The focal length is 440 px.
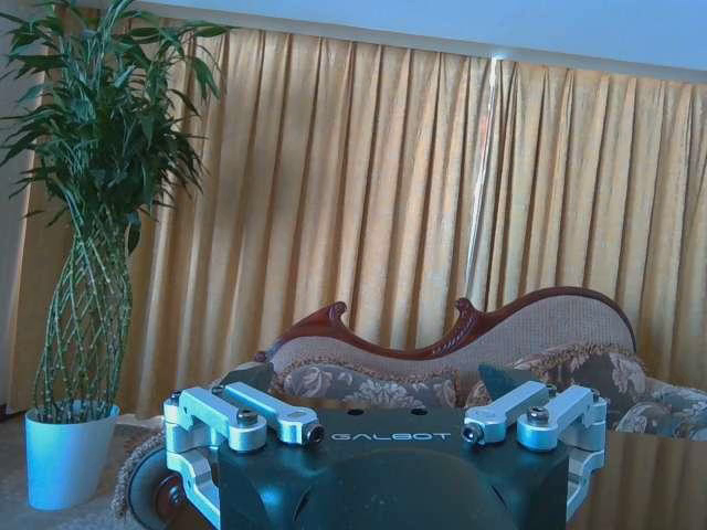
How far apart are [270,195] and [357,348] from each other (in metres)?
1.08

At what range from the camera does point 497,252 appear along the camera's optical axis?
8.271 ft

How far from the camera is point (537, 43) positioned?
2.17 metres

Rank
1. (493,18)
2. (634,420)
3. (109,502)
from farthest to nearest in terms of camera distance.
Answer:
(493,18)
(109,502)
(634,420)

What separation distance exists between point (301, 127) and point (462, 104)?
936mm

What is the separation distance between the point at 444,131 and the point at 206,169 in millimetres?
1381

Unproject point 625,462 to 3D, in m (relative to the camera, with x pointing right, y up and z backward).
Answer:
(0.397, -0.281, -0.635)

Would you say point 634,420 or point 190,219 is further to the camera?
point 190,219

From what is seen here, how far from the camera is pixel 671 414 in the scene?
1.36 metres

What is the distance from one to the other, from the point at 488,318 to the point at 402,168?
101.2 cm

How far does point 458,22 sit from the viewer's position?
2.06 metres

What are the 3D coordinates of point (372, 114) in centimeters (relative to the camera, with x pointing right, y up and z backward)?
(9.8, 90.0, -249.1)

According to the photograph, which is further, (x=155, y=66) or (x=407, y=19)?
(x=407, y=19)

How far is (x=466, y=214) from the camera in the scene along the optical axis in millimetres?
2492

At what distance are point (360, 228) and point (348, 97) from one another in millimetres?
754

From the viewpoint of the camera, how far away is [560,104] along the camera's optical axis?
8.375 feet

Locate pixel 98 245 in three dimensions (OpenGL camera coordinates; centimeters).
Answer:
(-104.7, 10.4, -176.1)

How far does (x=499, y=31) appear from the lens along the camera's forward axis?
209.9cm

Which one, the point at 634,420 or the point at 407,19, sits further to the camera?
the point at 407,19

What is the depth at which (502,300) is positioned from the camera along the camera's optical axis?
250.6 centimetres

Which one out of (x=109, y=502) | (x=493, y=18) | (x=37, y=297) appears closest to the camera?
(x=109, y=502)

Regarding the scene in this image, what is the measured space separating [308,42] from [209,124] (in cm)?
73.8

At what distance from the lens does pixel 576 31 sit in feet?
6.63
